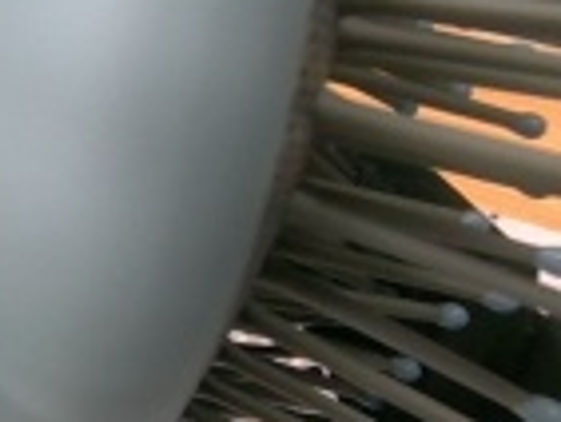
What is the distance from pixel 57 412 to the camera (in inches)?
2.56

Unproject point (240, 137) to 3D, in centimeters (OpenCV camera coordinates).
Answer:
(-0.3, -0.4, 5.3)

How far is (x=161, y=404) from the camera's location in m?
0.066

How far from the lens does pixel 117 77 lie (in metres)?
0.049

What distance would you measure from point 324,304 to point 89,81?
0.035 meters

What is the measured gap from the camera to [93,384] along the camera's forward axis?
62mm

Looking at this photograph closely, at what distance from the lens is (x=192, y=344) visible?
0.062 meters

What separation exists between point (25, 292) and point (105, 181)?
0.040ft

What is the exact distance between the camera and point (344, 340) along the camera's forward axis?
82 mm

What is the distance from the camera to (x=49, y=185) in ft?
0.174

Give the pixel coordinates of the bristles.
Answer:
[535,197]

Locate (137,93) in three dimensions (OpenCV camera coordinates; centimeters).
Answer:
(-0.8, -0.7, 4.9)

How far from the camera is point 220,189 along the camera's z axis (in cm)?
5.4
